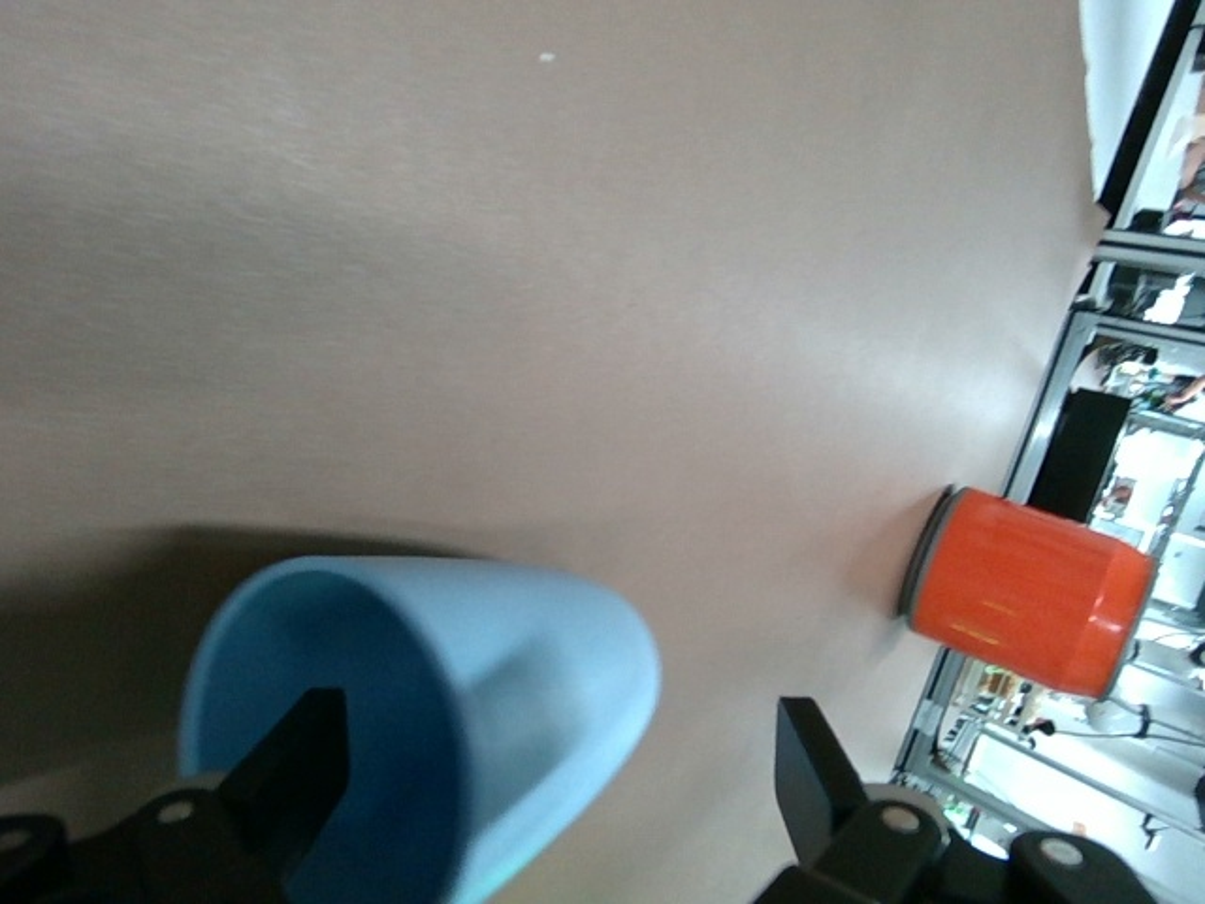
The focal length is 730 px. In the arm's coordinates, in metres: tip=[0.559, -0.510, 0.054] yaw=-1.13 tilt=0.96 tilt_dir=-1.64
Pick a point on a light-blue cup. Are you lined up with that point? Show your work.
Light-blue cup: pixel (499, 682)
Going straight down, the gripper lands at: (562, 736)
Error right in the picture ≈ -0.018 m
Error up in the picture ≈ 0.034 m
Picture right, in the arm's axes = (cos(yaw), sin(yaw)) = (cos(-1.13), sin(-1.13)) = (0.427, -0.904)
Picture up, in the arm's axes = (-sin(yaw), cos(yaw)) = (0.904, 0.427)
Move = error right · picture right + error up · picture up = -0.018 · (0.427, -0.904) + 0.034 · (0.904, 0.427) = (0.023, 0.031) m
Goal = tip + move = (0.559, -0.510) + (0.023, 0.031) = (0.582, -0.479) m
Distance to move = √(0.023² + 0.031²) = 0.039 m
Lined up (within 0.02 m)? 0.039 ≥ 0.02, so no
